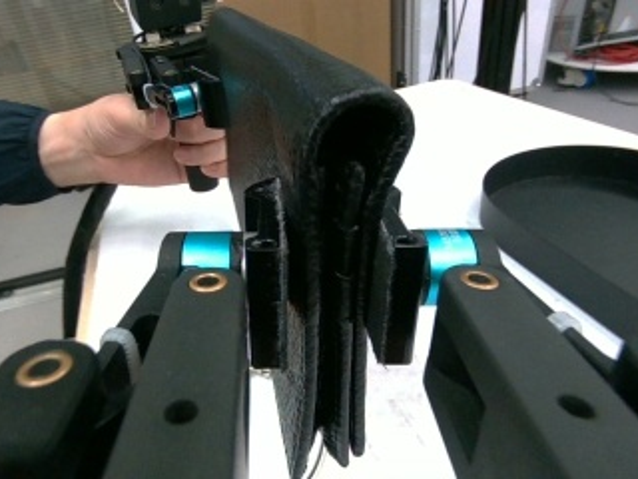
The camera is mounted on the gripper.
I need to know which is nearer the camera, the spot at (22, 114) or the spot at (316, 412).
Going with the spot at (316, 412).
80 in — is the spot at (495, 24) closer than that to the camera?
yes
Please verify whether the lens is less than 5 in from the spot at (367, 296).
yes
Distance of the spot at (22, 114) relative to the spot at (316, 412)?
14.5 in or so.
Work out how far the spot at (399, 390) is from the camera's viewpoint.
The spot at (399, 390) sits about 9.1 in away.
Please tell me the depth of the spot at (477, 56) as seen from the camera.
Looks like 54.2 in.
